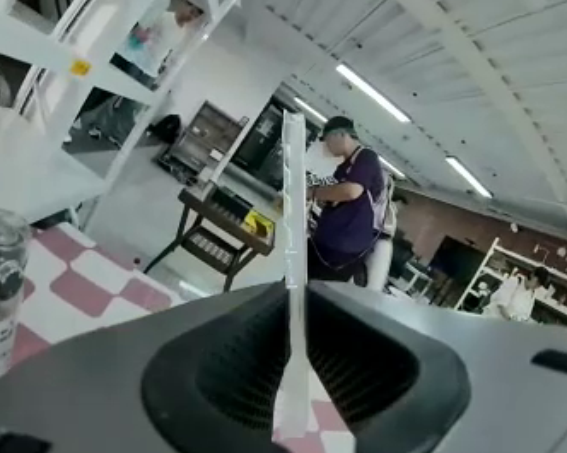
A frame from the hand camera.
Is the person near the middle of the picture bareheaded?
No, the person is wearing a dark cap.
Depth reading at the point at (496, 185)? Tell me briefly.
Somewhere near 3.82 m.
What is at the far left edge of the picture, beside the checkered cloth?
A clear, transparent container.
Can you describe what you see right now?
Your gripper is in front of a pink-and-white checkered surface, with a person in a dark shirt and cap standing in a room with shelves, a dark wooden table and ceiling lights.
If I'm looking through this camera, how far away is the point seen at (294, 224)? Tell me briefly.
About 0.11 m.
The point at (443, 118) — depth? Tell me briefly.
About 3.05 m from the camera.
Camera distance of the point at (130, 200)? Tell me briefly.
Around 2.32 m.
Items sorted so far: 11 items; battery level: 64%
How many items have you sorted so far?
11 items
